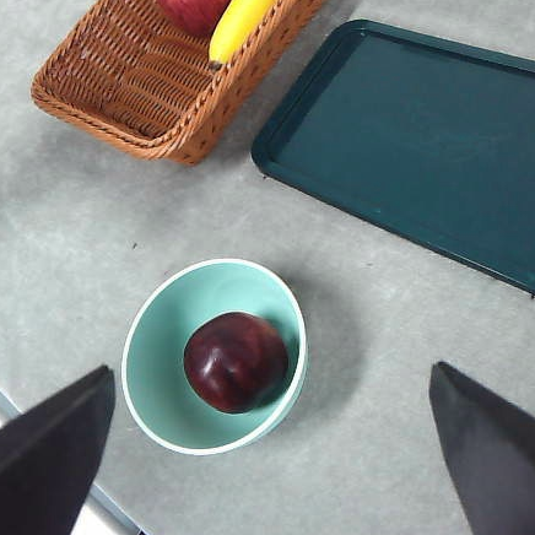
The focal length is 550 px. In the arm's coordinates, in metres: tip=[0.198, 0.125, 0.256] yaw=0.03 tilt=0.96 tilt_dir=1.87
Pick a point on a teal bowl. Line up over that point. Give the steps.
Teal bowl: pixel (155, 374)
Going straight down, the gripper lands at: (418, 504)
Error right in the image ≈ -0.149 m
Error up in the image ≈ 0.074 m
Image right, in the arm's axes = (cos(yaw), sin(yaw)) = (cos(0.03), sin(0.03)) = (1.000, 0.030)
Image up, in the arm's axes = (-sin(yaw), cos(yaw)) = (-0.030, 1.000)
Move = error right × image right + error up × image up = -0.149 × (1.000, 0.030) + 0.074 × (-0.030, 1.000) = (-0.151, 0.070) m
New position = tip + move = (0.198, 0.125) + (-0.151, 0.070) = (0.047, 0.195) m
Distance to move = √((-0.151)² + 0.070²) = 0.166 m
Lined up already (within 0.02 m)? 0.166 ≥ 0.02, so no
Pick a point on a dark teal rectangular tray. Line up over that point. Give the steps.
Dark teal rectangular tray: pixel (459, 153)
Going straight down, the gripper lands at: (418, 504)
Error right in the image ≈ 0.061 m
Error up in the image ≈ 0.224 m
Image right, in the arm's axes = (cos(yaw), sin(yaw)) = (cos(0.03), sin(0.03)) = (1.000, 0.030)
Image up, in the arm's axes = (-sin(yaw), cos(yaw)) = (-0.030, 1.000)
Move = error right × image right + error up × image up = 0.061 × (1.000, 0.030) + 0.224 × (-0.030, 1.000) = (0.054, 0.226) m
New position = tip + move = (0.198, 0.125) + (0.054, 0.226) = (0.252, 0.351) m
Distance to move = √(0.054² + 0.226²) = 0.232 m
Lined up already (within 0.02 m)? 0.232 ≥ 0.02, so no
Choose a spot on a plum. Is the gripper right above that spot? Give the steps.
Plum: pixel (234, 362)
Going straight down, the gripper lands at: (418, 504)
Error right in the image ≈ -0.084 m
Error up in the image ≈ 0.068 m
Image right, in the arm's axes = (cos(yaw), sin(yaw)) = (cos(0.03), sin(0.03)) = (1.000, 0.030)
Image up, in the arm's axes = (-sin(yaw), cos(yaw)) = (-0.030, 1.000)
Move = error right × image right + error up × image up = -0.084 × (1.000, 0.030) + 0.068 × (-0.030, 1.000) = (-0.086, 0.065) m
New position = tip + move = (0.198, 0.125) + (-0.086, 0.065) = (0.112, 0.190) m
Distance to move = √((-0.086)² + 0.065²) = 0.108 m
Lined up (within 0.02 m)? 0.108 ≥ 0.02, so no
